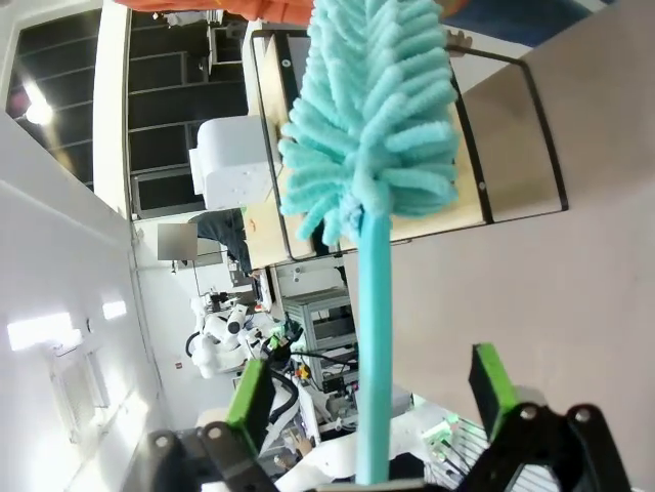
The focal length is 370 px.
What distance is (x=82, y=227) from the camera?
11.918ft

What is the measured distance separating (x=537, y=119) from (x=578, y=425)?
453 mm

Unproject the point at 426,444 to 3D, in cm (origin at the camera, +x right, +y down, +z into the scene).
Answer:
(29.3, 51.8, 91.7)

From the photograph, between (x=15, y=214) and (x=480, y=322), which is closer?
(x=480, y=322)

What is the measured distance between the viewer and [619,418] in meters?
0.324

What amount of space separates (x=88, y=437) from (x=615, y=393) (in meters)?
3.489

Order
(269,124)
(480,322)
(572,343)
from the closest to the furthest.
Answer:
(269,124) < (572,343) < (480,322)

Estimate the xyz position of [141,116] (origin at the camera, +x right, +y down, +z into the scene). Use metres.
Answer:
(-2.935, -2.305, 5.364)

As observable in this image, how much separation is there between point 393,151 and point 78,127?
576.4 cm

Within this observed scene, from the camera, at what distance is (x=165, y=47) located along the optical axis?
522.3 cm

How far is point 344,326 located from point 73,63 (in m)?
5.160

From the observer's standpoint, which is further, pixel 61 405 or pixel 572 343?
pixel 61 405

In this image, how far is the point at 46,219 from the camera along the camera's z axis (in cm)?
271.4

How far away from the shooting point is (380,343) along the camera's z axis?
12.3 cm

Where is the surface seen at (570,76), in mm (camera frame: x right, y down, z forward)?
(297, -214, 335)

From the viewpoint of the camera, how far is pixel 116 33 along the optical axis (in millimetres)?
4279

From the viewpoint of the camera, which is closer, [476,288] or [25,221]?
[476,288]

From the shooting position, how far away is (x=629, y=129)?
10.99 inches

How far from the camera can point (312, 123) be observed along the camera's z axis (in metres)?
0.138

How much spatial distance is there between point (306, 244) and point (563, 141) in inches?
13.67

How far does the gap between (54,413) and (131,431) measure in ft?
6.026

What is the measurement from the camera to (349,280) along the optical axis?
1.135 meters

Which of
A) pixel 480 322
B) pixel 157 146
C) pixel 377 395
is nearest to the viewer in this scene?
pixel 377 395
